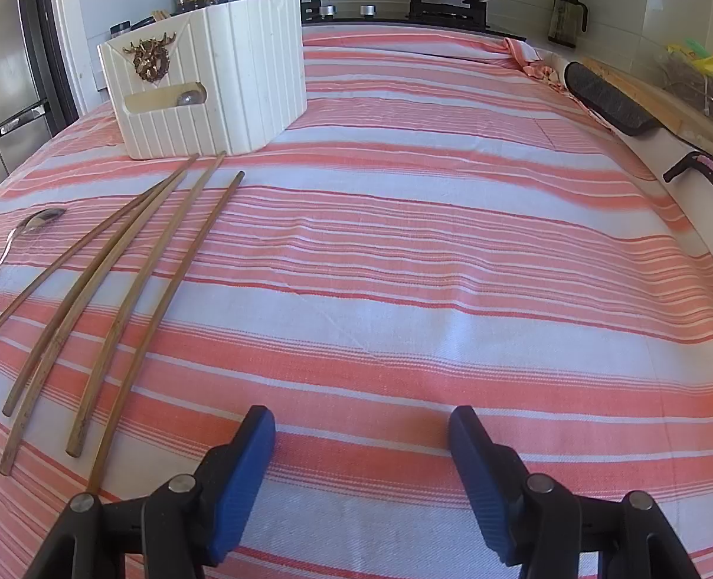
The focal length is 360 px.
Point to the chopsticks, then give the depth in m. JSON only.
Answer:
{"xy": [135, 287], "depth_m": 0.162}

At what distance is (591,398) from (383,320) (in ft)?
0.31

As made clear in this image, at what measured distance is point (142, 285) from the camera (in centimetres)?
16.4

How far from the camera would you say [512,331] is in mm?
143

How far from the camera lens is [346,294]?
0.520 feet

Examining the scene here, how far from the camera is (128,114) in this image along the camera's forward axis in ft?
0.80

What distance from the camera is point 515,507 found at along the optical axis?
0.06 meters

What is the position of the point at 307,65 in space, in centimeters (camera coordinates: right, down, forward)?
(-7.5, -34.5, 47.6)

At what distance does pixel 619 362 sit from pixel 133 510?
0.18 meters

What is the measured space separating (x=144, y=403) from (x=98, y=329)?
56 mm

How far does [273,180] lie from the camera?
0.742 ft

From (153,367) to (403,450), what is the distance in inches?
4.15

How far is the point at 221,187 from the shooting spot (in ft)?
0.74

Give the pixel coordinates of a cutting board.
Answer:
(661,102)

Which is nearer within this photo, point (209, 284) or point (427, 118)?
point (209, 284)

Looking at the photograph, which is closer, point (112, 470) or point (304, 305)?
point (112, 470)

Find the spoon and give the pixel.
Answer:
[45, 218]

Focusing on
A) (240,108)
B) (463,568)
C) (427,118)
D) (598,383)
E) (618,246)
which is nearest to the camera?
(463,568)

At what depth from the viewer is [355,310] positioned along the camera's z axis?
15.2cm

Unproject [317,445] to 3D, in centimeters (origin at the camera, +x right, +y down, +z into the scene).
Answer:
(-1.3, 5.2, 11.2)
